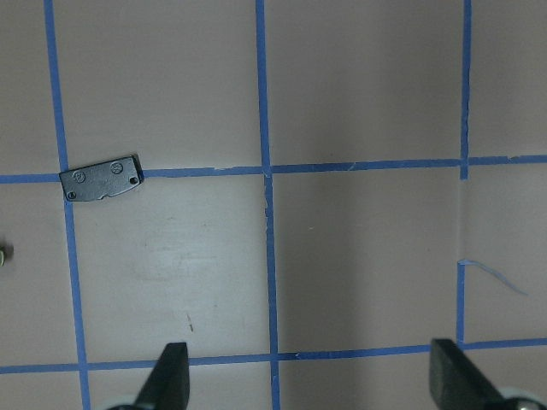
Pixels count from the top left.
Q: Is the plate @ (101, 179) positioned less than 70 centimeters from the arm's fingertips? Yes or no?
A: yes
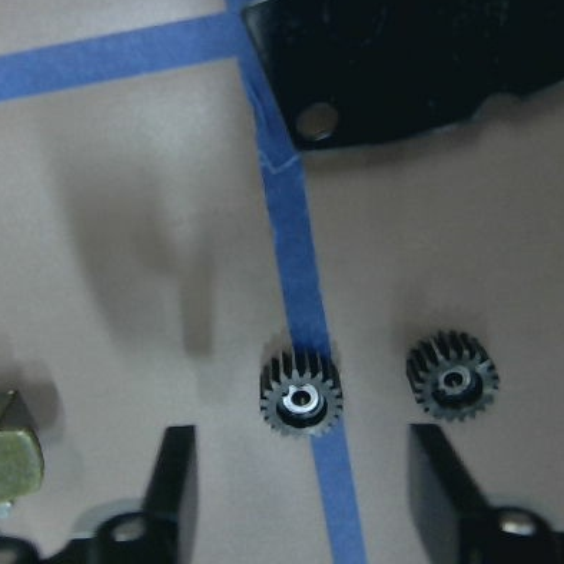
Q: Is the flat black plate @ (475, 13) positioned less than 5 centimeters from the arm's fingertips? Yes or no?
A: no
